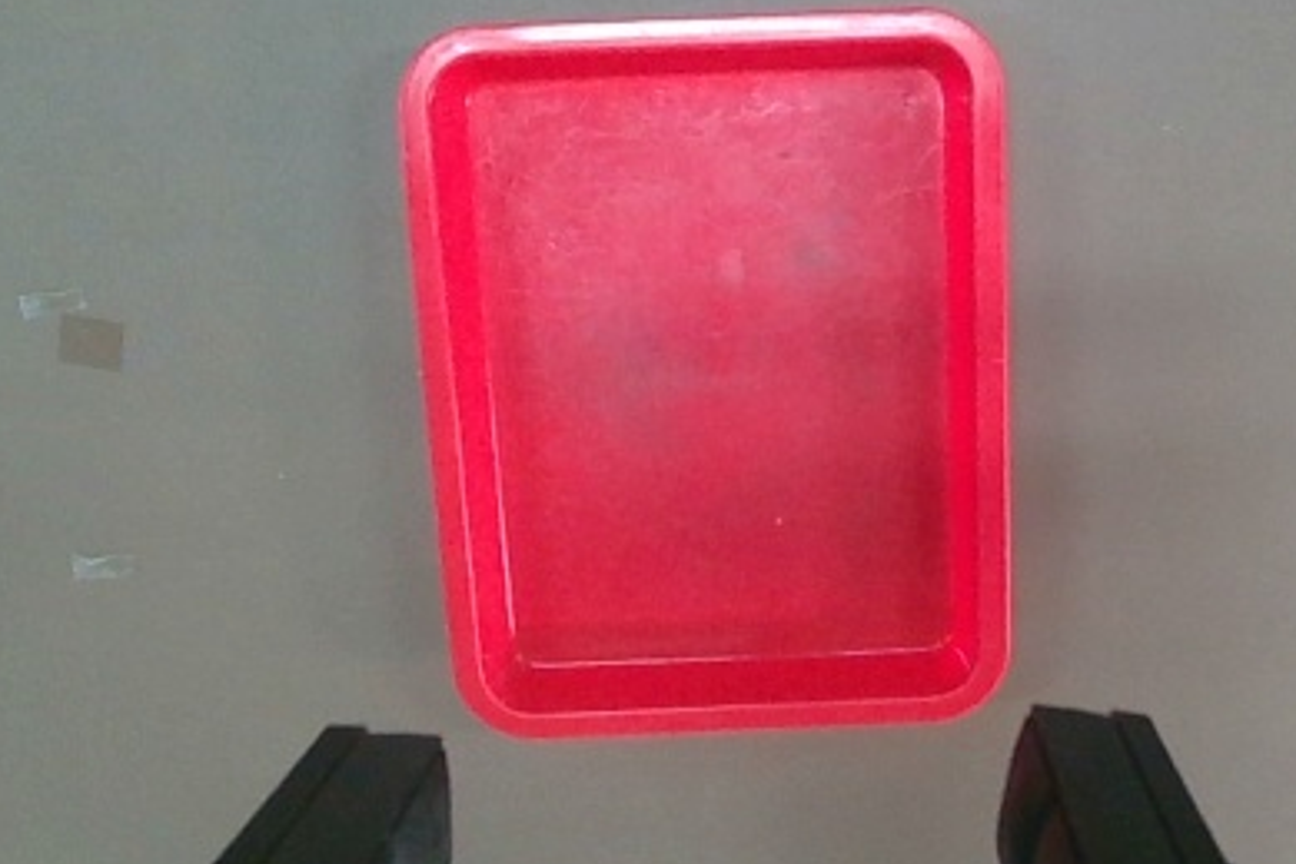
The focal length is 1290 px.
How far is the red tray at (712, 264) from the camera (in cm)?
60.2
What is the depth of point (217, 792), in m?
0.651
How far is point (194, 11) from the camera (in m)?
0.580
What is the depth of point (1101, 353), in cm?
61.5
